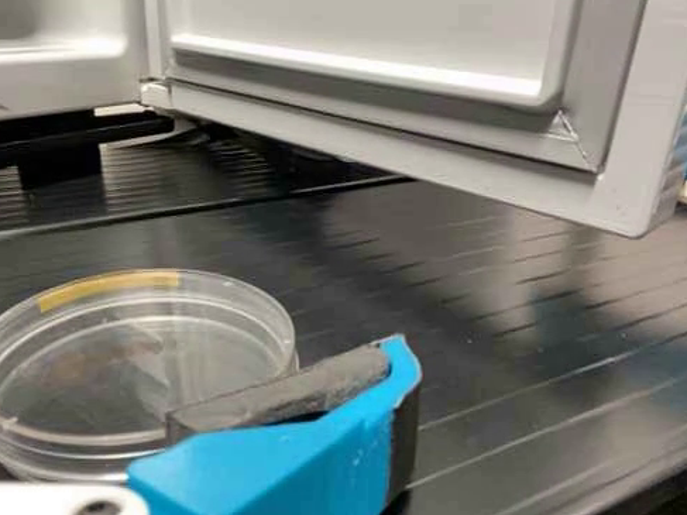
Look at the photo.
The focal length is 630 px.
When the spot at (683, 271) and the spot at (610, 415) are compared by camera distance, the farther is the spot at (683, 271).
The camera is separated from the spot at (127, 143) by 48.2 cm.
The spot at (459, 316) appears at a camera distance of 25.9 cm.
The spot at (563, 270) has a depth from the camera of 30.5 cm.
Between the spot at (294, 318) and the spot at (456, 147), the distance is 10.3 cm.
